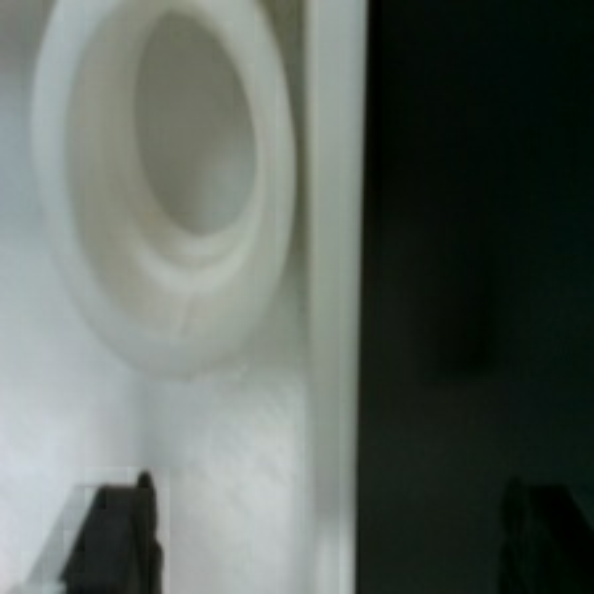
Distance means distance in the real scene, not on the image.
Measure the straight-line distance from the spot at pixel (282, 202) to the spot at pixel (168, 327).
Approximately 2.7 cm.
How much is the distance from the spot at pixel (224, 102) to the spot at pixel (194, 293)?
Approximately 2.3 cm.
Say the depth of the spot at pixel (202, 144).
Approximately 8.5 cm.
Where along the depth axis is the spot at pixel (64, 110), counting from the camera?
Approximately 7.6 cm.
Tell me the distance between the spot at pixel (64, 110) and the spot at pixel (202, 144).
Approximately 2.5 cm.
Say the depth of the spot at pixel (224, 102).
Approximately 8.4 cm.
What's the distance from my viewpoint to the spot at pixel (152, 62)?
Approximately 8.2 cm.
What depth does the camera see the spot at pixel (168, 327) at?
Approximately 8.6 cm.
